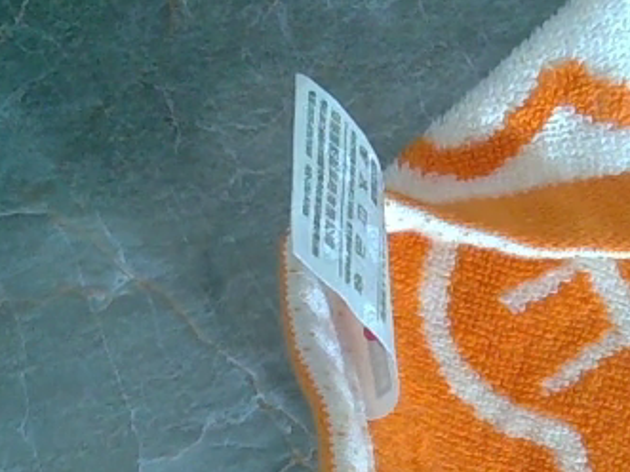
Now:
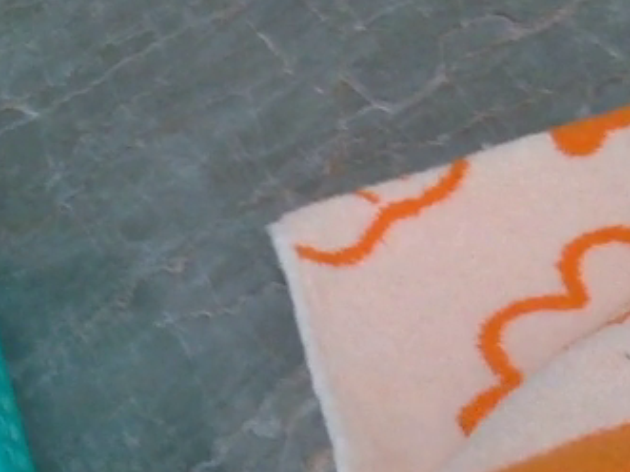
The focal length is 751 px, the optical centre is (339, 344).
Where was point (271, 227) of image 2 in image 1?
out of view
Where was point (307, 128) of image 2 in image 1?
out of view
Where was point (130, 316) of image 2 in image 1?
out of view
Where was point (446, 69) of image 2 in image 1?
out of view
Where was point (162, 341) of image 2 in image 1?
out of view
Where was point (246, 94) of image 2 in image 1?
out of view
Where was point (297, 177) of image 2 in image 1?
out of view
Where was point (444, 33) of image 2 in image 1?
out of view
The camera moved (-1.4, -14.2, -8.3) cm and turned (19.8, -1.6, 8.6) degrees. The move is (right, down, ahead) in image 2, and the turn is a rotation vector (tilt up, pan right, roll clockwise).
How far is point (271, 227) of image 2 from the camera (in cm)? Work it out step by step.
In image 1: out of view, so can't triangulate
Depth by eye ≈ 27.9 cm
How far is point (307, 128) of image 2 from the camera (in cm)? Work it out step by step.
In image 1: out of view, so can't triangulate
Depth by eye ≈ 28.7 cm
